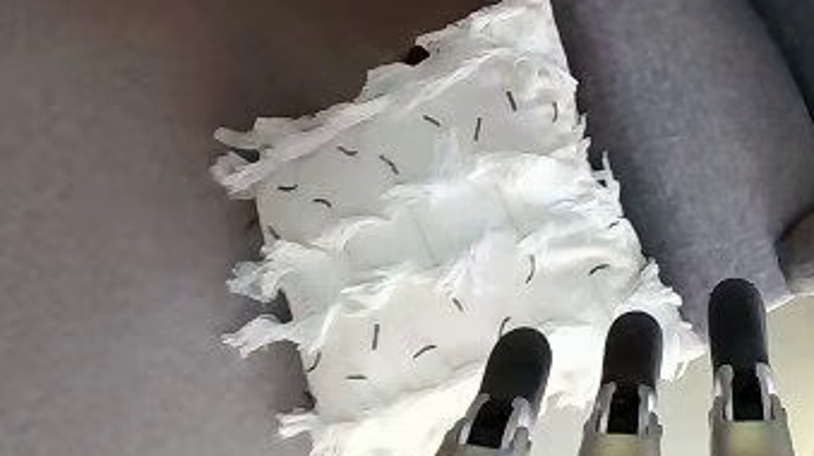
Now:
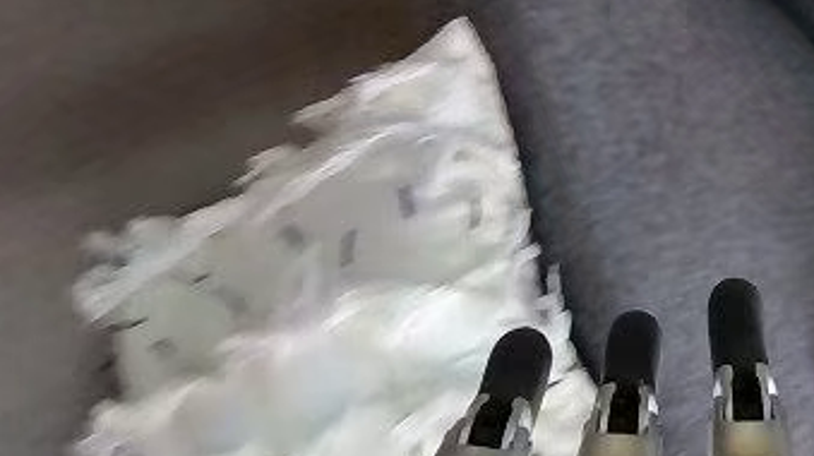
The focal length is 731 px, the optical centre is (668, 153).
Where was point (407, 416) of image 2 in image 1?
[525, 237]
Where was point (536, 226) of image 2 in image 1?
[587, 127]
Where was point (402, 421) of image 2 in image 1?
[522, 240]
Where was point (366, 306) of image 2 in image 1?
[496, 166]
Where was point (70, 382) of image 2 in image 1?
[229, 237]
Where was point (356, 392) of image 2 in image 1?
[487, 222]
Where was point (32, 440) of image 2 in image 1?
[210, 274]
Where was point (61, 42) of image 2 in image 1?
out of view
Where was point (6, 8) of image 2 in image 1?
out of view
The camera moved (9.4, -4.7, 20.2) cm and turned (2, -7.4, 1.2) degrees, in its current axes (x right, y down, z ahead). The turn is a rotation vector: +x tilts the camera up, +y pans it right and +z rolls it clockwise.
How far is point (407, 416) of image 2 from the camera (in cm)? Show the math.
Same point in image 1: (525, 237)
Lens distortion: small
With the camera's turn undone = (525, 237) rotated by (-2, 7.4, -1.2) degrees = (623, 263)
Shift in x = 623 − 407 = 216 px
Pixels from centre = 623 − 668 = -45 px
Depth = (focal length × move right − pixels from centre × move ahead) ÷ shift = (731 × 9.4 − (-45) × 20.2) ÷ 216 = (6871.4 − (-909)) ÷ 216 = 7780.4 ÷ 216 = 36.0 cm
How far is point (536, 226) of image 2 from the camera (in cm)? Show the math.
Same point in image 1: (587, 127)
Lens distortion: small
With the camera's turn undone = (587, 127) rotated by (-2, 7.4, -1.2) degrees = (682, 153)
Shift in x = 682 − 536 = 146 px
Pixels from centre = 682 − 668 = 14 px
Depth = (focal length × move right − pixels from centre × move ahead) ÷ shift = (731 × 9.4 − 14 × 20.2) ÷ 146 = (6871.4 − 282.8) ÷ 146 = 6588.6 ÷ 146 = 45.1 cm
